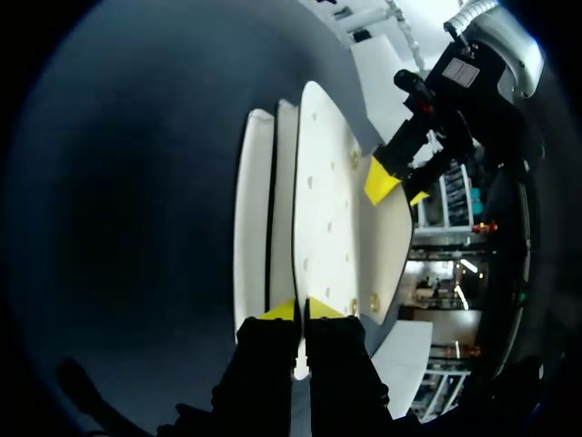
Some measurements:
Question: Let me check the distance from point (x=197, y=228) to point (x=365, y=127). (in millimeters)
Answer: About 403 millimeters apart.

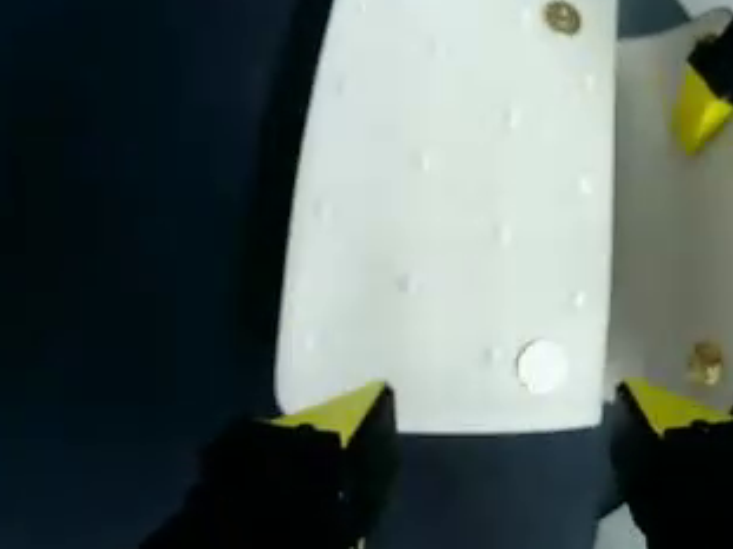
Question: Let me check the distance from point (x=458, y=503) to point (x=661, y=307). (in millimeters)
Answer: About 186 millimeters apart.

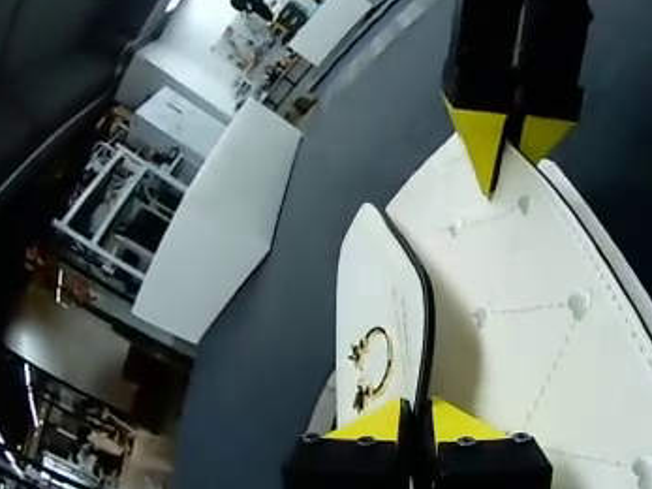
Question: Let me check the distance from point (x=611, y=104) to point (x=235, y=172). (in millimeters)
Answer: About 549 millimeters apart.

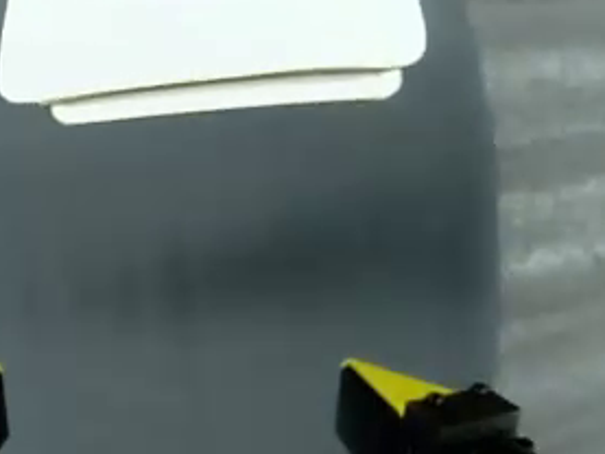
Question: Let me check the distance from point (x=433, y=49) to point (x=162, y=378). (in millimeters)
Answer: About 241 millimeters apart.

